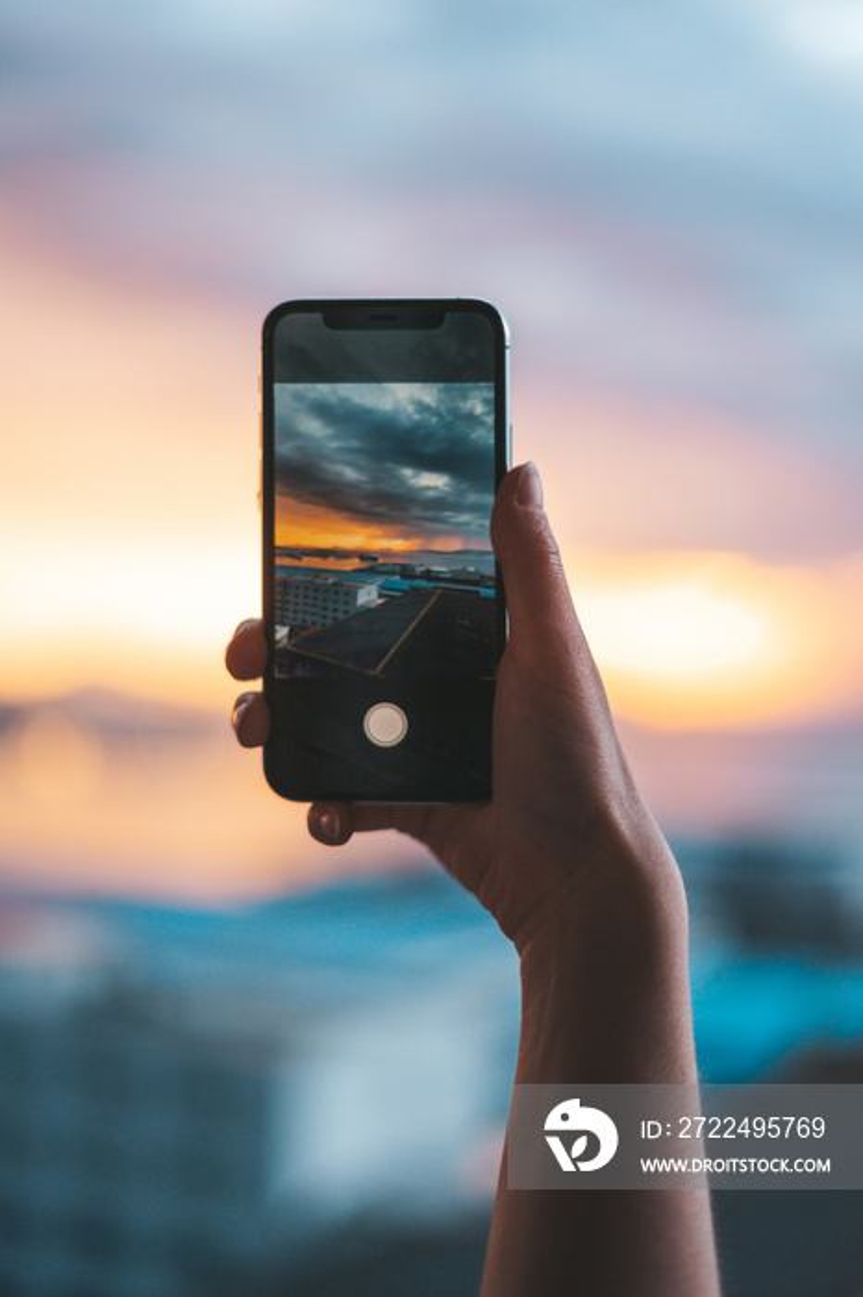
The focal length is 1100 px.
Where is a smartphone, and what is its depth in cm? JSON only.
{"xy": [380, 547], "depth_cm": 31.3}
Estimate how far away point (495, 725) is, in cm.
31.2
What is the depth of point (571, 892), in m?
0.288
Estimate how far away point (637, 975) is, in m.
0.257
